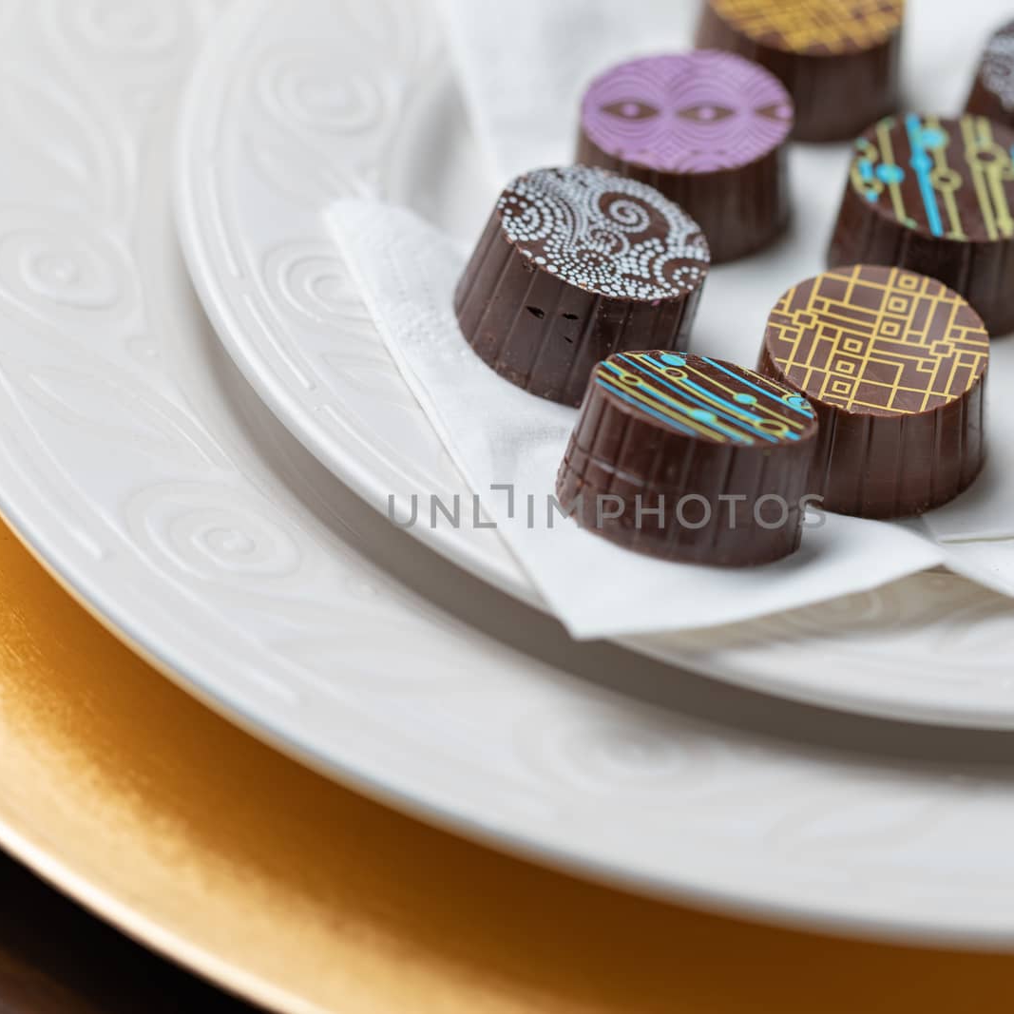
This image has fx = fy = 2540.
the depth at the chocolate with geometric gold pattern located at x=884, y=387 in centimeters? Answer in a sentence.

In this image, the depth of the chocolate with geometric gold pattern located at x=884, y=387 is roughly 30.2 cm.

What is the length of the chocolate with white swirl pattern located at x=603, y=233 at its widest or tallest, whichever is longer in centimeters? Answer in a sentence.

A ruler laid along the chocolate with white swirl pattern located at x=603, y=233 would read about 2.7 cm.

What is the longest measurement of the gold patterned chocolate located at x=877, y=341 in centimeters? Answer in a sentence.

The length of the gold patterned chocolate located at x=877, y=341 is about 2.7 cm.

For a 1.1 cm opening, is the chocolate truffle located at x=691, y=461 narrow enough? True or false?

false

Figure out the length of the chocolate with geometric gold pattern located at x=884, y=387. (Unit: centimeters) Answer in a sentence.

The physical length of the chocolate with geometric gold pattern located at x=884, y=387 comes to roughly 3.1 cm.

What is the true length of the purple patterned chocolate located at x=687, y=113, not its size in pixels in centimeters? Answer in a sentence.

The actual length of the purple patterned chocolate located at x=687, y=113 is close to 2.8 cm.

